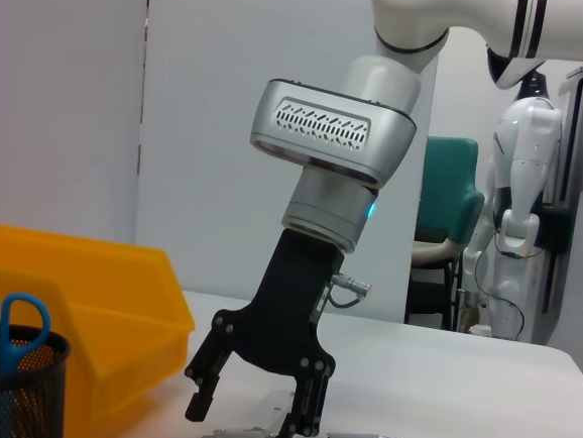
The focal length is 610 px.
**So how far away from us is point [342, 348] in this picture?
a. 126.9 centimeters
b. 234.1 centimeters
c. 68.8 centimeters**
c

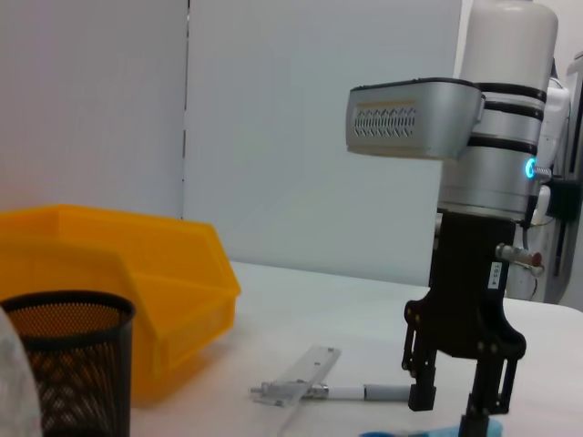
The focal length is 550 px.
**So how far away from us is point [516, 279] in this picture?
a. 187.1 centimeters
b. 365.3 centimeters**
a

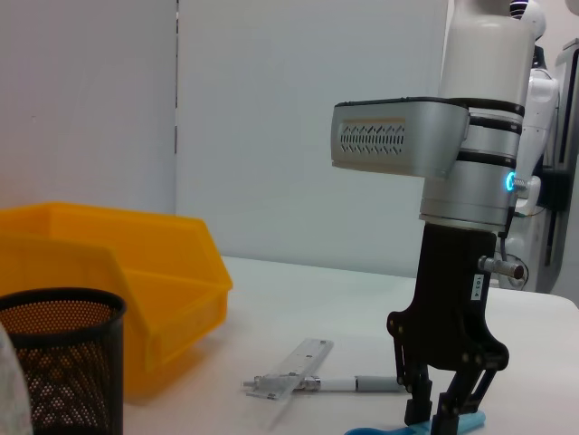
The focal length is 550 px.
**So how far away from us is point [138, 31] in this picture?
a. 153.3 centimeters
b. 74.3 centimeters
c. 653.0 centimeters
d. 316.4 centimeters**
b

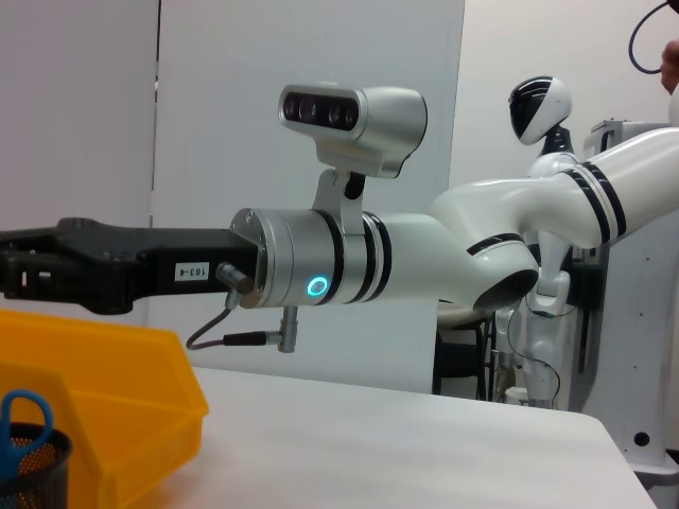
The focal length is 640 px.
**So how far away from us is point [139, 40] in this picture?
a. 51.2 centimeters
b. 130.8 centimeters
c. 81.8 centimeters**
c

